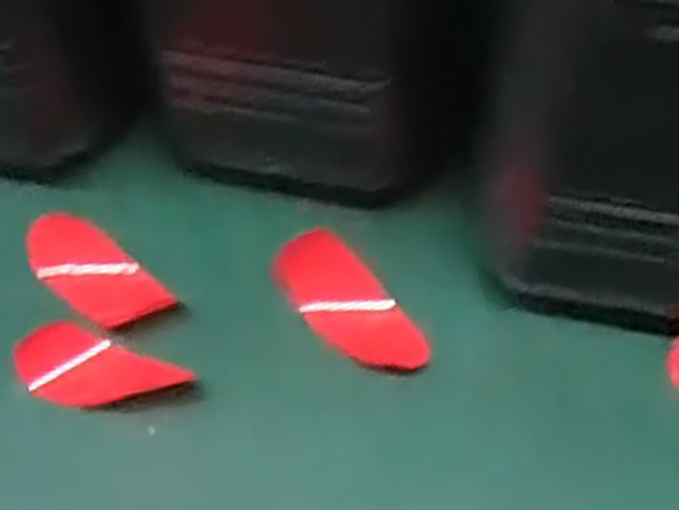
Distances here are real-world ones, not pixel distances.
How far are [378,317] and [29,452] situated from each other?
3.32 inches

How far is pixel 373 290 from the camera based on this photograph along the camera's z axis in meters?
0.264

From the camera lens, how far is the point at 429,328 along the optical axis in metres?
0.260

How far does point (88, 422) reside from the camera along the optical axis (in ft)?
0.823

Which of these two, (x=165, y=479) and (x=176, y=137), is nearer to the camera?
(x=165, y=479)

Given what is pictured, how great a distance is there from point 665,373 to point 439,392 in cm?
5.0

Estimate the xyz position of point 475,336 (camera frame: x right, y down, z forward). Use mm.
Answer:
(31, 19, 259)

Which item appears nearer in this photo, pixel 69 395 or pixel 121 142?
pixel 69 395

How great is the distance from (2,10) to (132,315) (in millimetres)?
74

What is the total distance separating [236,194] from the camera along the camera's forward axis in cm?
27.7

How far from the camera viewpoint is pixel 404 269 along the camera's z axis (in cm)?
26.7

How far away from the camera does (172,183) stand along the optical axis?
0.910 ft

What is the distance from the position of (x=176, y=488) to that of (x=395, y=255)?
0.246 feet

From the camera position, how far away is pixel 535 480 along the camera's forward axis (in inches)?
9.61

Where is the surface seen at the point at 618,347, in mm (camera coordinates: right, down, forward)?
(63, 21, 257)

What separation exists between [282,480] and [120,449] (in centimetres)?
3.7

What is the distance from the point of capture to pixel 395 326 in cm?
26.0

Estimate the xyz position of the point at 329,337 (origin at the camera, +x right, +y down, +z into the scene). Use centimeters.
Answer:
(-0.2, 1.9, 25.9)

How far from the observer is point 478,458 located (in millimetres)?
247
